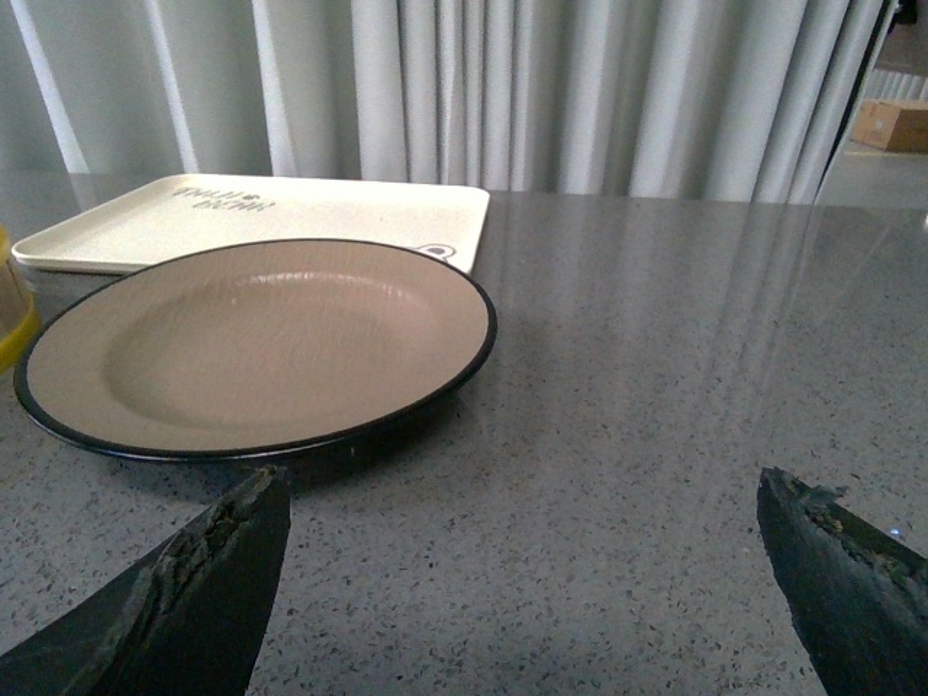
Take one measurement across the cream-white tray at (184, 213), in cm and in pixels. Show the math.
Real size ≈ 39.8 cm
Edges: (58, 223), (482, 223)
Size in the image = 482 - 58 = 424 px
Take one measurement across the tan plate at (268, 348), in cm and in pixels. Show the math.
Real size ≈ 21.2 cm
Edges: (16, 374), (495, 326)
Size in the image = √((495 - 16)² + (374 - 326)²) = 481 px
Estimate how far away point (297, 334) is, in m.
0.339
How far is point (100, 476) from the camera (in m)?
0.261
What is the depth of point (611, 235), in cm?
57.0
